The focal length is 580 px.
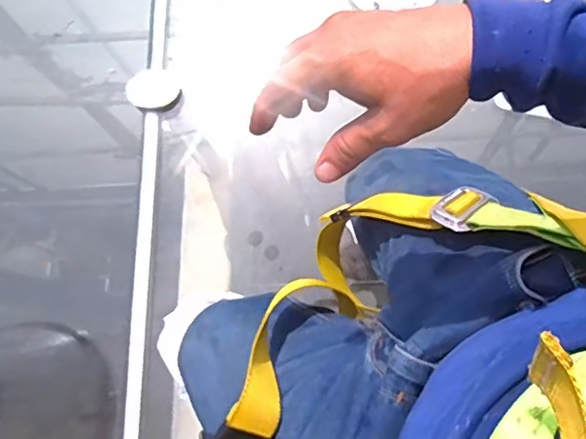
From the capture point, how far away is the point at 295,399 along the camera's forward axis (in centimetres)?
55.6

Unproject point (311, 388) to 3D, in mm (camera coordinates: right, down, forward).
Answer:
(22, 154, 560)

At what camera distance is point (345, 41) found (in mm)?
297

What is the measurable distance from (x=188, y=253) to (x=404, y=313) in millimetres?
690

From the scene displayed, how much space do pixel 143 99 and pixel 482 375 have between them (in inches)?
27.02

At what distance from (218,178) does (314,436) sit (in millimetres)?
786

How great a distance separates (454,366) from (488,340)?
0.03 m

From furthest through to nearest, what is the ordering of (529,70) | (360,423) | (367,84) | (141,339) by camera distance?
(141,339)
(360,423)
(367,84)
(529,70)

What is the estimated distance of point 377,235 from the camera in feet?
2.09

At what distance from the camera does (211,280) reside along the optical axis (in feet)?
3.79

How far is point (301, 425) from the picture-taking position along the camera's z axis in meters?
0.54

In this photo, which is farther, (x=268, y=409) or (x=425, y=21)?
(x=268, y=409)

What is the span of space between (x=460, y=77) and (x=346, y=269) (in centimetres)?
53.8

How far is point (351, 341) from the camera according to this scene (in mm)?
589

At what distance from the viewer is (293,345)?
0.60m

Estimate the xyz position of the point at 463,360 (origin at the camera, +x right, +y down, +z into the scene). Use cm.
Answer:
(12.6, 10.1, 42.1)

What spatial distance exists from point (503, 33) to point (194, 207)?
3.228 ft

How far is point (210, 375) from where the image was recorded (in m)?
0.64

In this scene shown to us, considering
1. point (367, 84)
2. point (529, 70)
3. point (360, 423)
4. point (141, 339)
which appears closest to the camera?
point (529, 70)

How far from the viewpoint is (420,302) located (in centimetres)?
50.5

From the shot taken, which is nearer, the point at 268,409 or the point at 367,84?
the point at 367,84

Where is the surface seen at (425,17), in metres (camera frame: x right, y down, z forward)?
(0.071, -0.107, 0.289)
